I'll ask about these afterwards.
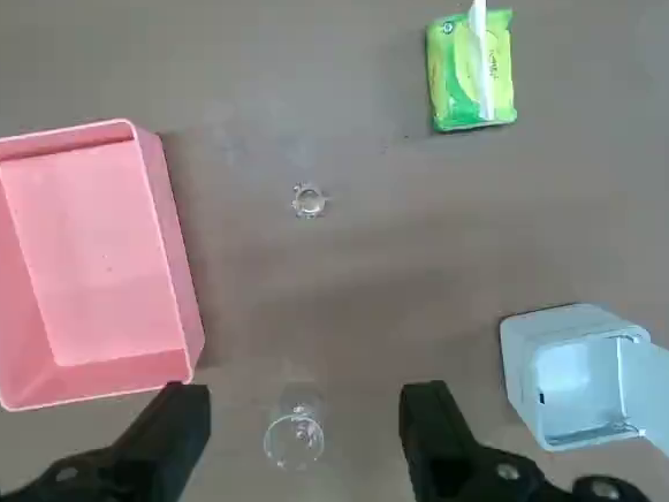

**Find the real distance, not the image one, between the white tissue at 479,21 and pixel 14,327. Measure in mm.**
681

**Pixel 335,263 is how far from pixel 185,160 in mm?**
245

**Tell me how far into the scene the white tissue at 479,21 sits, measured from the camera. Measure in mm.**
480

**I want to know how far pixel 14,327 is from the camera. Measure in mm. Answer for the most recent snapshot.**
578

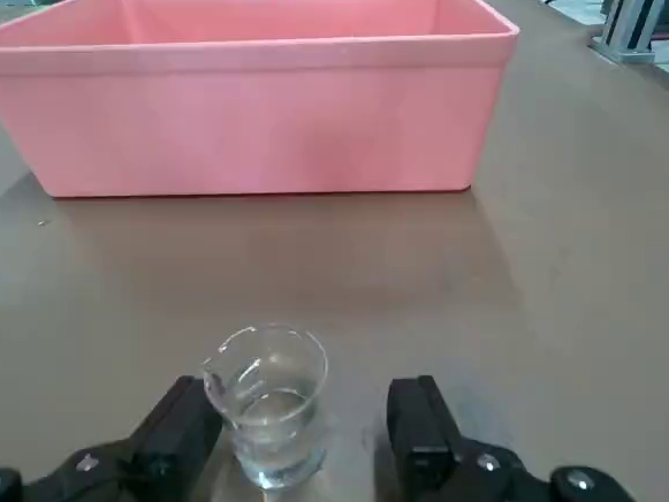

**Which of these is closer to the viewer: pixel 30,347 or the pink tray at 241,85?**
pixel 30,347

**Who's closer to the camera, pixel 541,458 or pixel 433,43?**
pixel 541,458

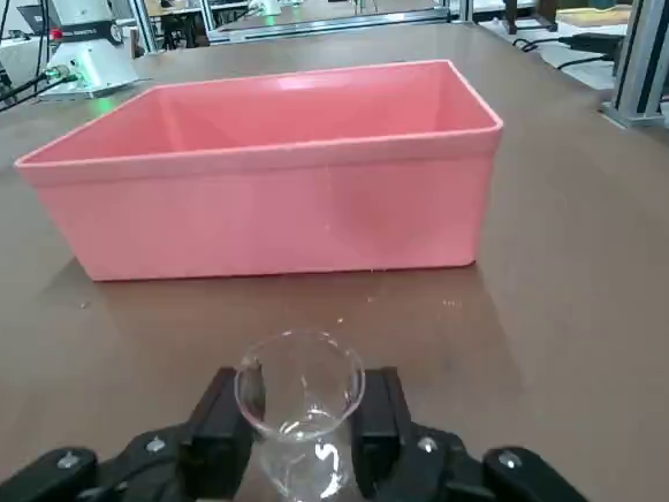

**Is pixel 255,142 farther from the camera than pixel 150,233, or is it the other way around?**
pixel 255,142

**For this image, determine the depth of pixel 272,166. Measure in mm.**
278

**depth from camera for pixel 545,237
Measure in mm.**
345

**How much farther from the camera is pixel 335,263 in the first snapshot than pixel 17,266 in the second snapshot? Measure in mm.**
369

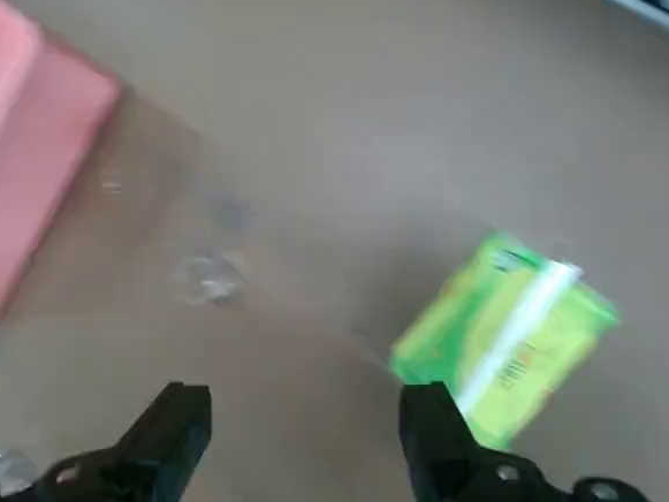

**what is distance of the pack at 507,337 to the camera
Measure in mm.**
287

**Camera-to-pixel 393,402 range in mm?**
374

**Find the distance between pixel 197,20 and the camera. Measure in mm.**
410

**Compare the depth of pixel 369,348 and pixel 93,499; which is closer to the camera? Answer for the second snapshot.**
pixel 93,499

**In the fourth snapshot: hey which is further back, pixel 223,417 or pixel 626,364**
pixel 223,417

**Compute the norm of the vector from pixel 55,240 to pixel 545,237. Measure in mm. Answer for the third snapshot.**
437

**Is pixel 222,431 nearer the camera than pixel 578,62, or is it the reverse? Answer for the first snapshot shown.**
pixel 578,62

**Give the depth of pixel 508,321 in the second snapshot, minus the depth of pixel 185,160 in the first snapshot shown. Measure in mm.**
-381

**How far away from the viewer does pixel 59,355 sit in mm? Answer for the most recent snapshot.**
454

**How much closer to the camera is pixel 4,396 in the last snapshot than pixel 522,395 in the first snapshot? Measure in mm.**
129

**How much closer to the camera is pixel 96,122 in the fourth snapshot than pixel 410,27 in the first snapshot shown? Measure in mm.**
138

